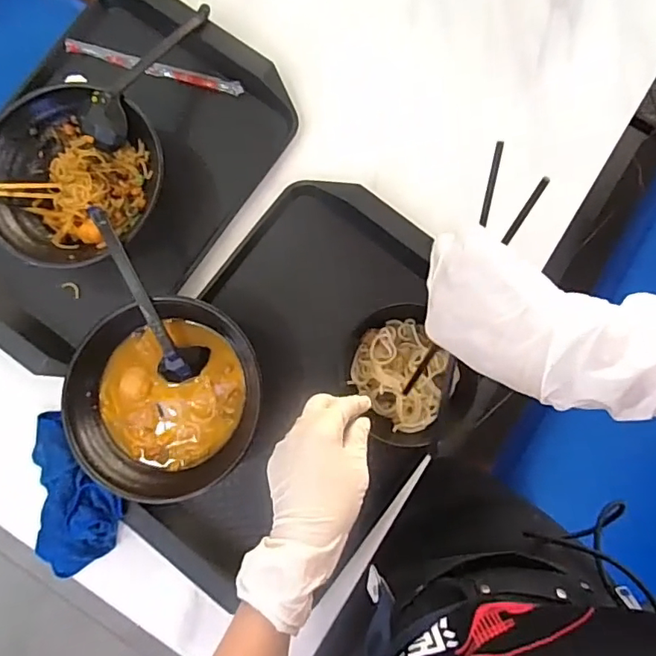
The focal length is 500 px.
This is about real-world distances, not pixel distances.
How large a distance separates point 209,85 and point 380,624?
1.911 feet

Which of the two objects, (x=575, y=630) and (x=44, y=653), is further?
(x=44, y=653)

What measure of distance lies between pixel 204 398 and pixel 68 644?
1.256 metres

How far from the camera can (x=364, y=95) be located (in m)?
0.555

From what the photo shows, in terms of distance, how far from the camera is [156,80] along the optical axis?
22.57 inches

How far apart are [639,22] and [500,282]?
507 mm

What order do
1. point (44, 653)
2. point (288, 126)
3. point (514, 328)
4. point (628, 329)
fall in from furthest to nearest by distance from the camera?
point (44, 653)
point (288, 126)
point (514, 328)
point (628, 329)

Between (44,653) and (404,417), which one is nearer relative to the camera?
(404,417)

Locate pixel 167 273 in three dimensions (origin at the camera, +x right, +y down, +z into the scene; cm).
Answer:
(-17.9, -6.6, 57.6)

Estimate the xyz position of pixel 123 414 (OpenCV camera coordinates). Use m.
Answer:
(-0.205, 0.082, 0.539)

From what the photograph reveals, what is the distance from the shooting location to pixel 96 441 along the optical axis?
20.68 inches

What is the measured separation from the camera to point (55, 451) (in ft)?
1.896

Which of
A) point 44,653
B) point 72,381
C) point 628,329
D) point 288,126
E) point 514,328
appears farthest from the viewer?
point 44,653

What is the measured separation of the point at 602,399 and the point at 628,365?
2.2 centimetres

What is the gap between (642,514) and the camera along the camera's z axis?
2.407 ft

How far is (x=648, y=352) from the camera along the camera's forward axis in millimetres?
240

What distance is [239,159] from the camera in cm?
57.6

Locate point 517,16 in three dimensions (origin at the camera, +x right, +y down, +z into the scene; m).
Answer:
(0.228, -0.376, 0.550)

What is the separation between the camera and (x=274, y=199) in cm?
56.7

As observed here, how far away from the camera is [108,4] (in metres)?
0.581

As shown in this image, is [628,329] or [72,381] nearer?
[628,329]

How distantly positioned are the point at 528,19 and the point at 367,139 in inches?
9.74

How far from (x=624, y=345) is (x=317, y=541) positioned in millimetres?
235
